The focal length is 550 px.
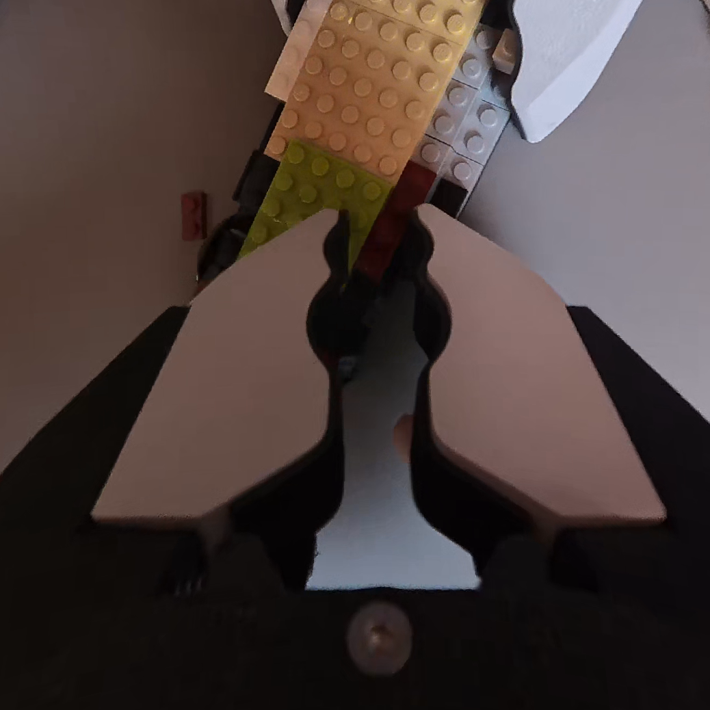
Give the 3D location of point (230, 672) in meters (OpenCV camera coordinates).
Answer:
(-0.010, 0.026, 0.054)

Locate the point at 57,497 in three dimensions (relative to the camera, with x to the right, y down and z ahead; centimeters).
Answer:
(-3.5, 1.5, 7.1)

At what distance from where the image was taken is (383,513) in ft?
0.58

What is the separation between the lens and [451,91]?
0.13 m

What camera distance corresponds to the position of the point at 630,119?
5.31 inches

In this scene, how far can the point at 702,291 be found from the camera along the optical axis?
0.14 metres

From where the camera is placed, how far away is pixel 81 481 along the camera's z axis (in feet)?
0.24

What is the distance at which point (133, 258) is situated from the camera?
0.20m

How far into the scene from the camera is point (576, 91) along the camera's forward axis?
12.0 cm

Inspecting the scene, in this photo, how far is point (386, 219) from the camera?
5.57 inches

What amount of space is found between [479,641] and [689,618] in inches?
0.88

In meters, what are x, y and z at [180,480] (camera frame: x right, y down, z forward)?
(-0.021, 0.014, 0.072)

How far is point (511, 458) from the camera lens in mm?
73
